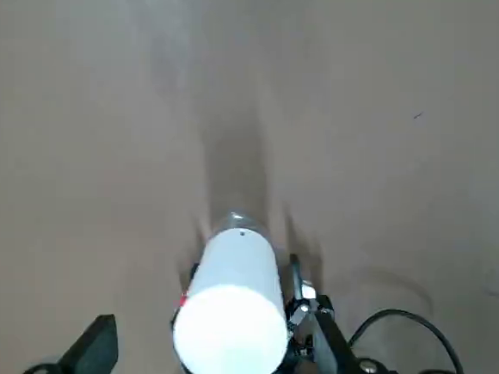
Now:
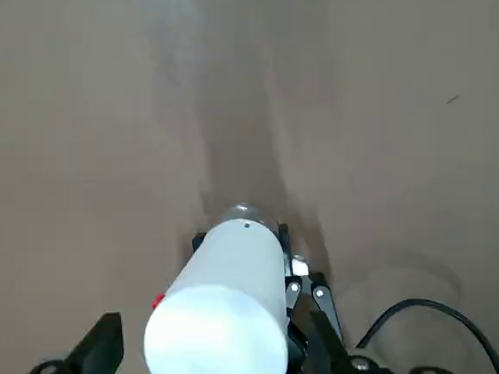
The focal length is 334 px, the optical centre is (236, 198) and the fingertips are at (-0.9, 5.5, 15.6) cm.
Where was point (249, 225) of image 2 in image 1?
[244, 233]
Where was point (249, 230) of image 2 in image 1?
[245, 238]
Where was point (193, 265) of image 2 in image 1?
[204, 269]
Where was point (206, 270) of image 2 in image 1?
[217, 273]
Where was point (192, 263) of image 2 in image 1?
[203, 268]
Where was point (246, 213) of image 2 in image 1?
[240, 223]
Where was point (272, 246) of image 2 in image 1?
[265, 250]
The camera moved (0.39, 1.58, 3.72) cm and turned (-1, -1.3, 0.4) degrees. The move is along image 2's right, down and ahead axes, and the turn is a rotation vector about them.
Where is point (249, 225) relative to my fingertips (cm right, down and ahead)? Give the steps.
Match in image 1: (244, 233)
Lens distortion: small
With the camera's turn undone = (244, 233) rotated by (1, 1.3, -0.4) degrees = (252, 227)
Parallax in x = 252 - 249 = 3 px, too small to triangulate
Depth by eye ≈ 22.4 cm
Right of the camera = (x - centre x) × depth / focal length = (249 - 236) × 22.4 / 334 = 0.9 cm
Down from the camera = (y - centre y) × depth / focal length = (225 - 198) × 22.4 / 334 = 1.8 cm
Offset = (right, down, depth) - fingertips = (0.9, 1.8, 22.4) - (-0.9, 5.5, 15.6) = (1.8, -3.7, 6.8) cm
If I closed now, would that point be between the fingertips? no
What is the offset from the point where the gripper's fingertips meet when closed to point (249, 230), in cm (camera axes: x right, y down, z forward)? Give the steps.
Match in image 1: (245, 238)
Lens distortion: small
With the camera's turn undone = (245, 238) rotated by (1, 1.3, -0.4) degrees = (253, 232)
Parallax in x = 253 - 249 = 4 px, too small to triangulate
Depth by eye ≈ 21.2 cm
Right of the camera = (x - centre x) × depth / focal length = (249 - 236) × 21.2 / 334 = 0.8 cm
Down from the camera = (y - centre y) × depth / focal length = (230 - 198) × 21.2 / 334 = 2.0 cm
Offset = (right, down, depth) - fingertips = (0.8, 2.0, 21.2) - (-0.9, 5.5, 15.6) = (1.7, -3.5, 5.6) cm
If I closed now, would that point be between the fingertips? no
